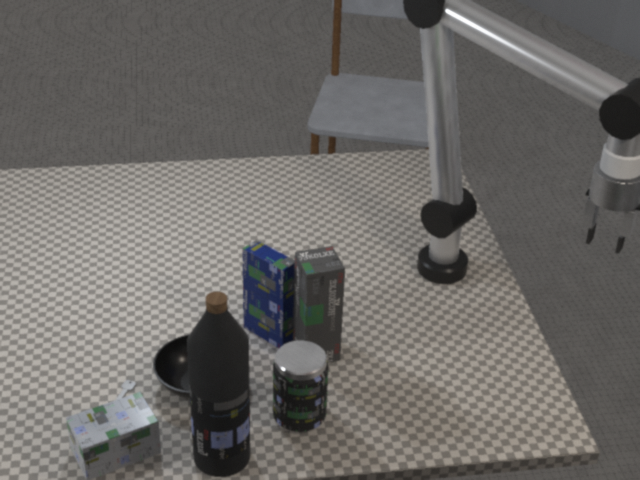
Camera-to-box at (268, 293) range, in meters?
About 1.77m.

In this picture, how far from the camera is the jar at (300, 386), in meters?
About 1.59m.

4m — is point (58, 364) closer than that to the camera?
Yes.

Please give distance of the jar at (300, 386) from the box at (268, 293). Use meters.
About 0.23m.

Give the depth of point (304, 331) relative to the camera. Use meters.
About 1.74m.

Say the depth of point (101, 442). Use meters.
About 1.53m.

